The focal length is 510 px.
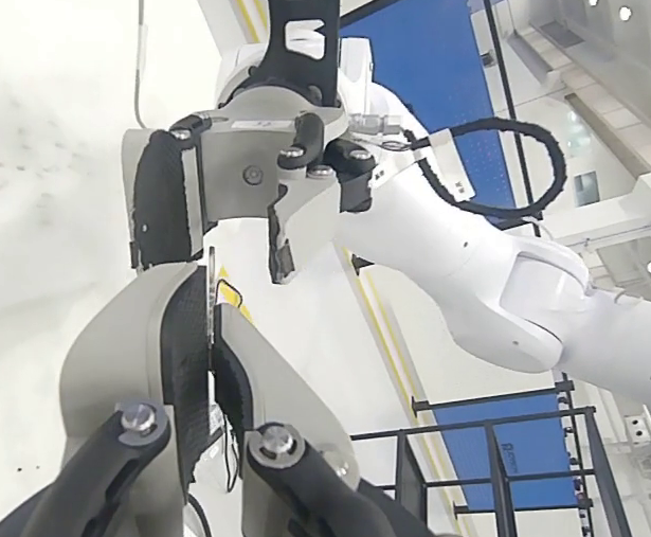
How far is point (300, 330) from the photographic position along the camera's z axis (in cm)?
259.1

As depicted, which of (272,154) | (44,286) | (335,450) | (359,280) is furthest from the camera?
(359,280)

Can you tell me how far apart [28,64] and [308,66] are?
0.184 m

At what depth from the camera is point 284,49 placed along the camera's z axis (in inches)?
10.31

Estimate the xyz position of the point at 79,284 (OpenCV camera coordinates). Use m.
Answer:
(-0.156, 0.009, 0.303)

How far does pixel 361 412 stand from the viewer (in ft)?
10.526

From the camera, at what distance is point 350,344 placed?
3.327 meters

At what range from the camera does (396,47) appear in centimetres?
276.9

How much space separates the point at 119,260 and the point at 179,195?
194 mm

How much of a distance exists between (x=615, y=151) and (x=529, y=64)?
1.504m

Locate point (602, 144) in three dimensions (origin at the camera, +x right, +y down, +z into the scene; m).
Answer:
(3.109, -1.387, 6.467)

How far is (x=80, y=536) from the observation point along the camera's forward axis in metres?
0.062

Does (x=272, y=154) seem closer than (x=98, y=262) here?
Yes

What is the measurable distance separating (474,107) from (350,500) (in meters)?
3.028

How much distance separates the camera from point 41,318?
0.877ft

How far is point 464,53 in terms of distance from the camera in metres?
2.749

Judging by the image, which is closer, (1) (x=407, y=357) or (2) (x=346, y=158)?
(2) (x=346, y=158)

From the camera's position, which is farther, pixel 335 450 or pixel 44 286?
pixel 44 286

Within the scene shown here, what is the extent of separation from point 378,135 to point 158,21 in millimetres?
311

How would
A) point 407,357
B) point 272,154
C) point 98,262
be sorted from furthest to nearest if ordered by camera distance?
point 407,357
point 98,262
point 272,154

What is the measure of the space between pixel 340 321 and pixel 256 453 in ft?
10.383

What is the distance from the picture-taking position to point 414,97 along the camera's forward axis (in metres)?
2.893

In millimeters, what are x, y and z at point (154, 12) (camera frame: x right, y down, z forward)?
(-163, -248, 481)
